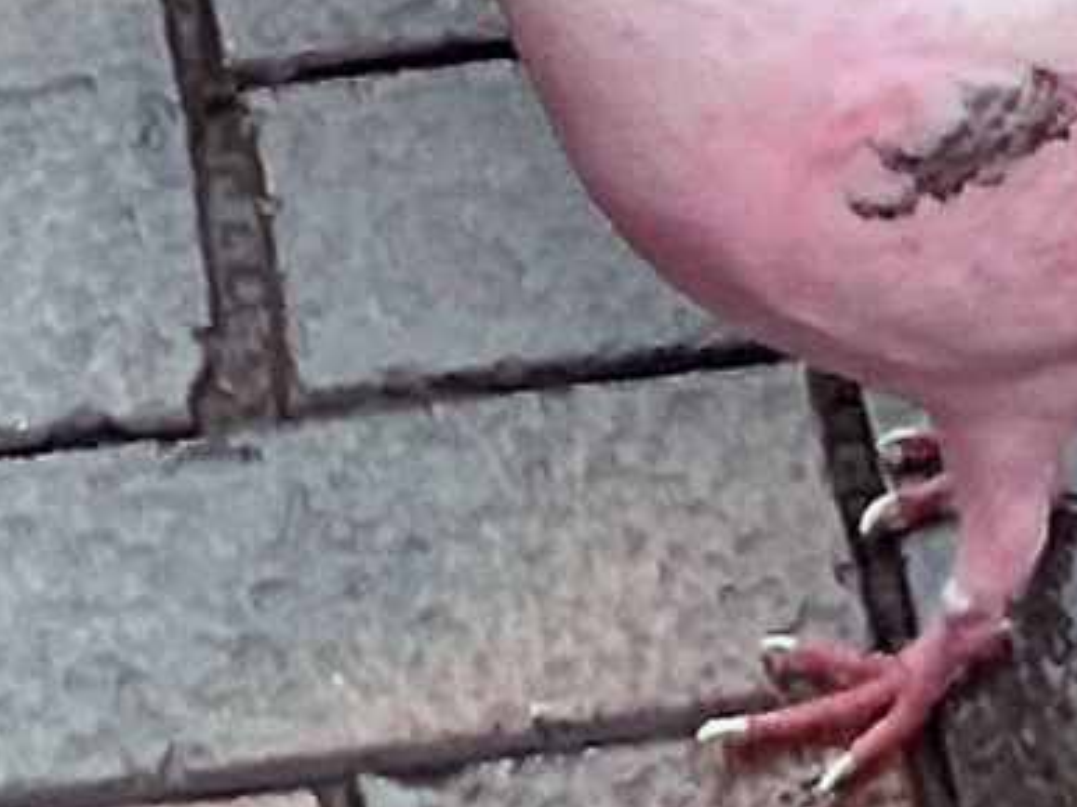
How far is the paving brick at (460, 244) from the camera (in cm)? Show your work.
Endpoints: (302, 381), (719, 328)
Actual size ≈ 22.8 cm
Size in pixels = √((719 - 302)² + (381 - 328)²) = 420 px
Focal length ≈ 4160 px
Depth = focal length · actual size / size in pixels = 4160 · 22.8 / 420 = 225.8 cm
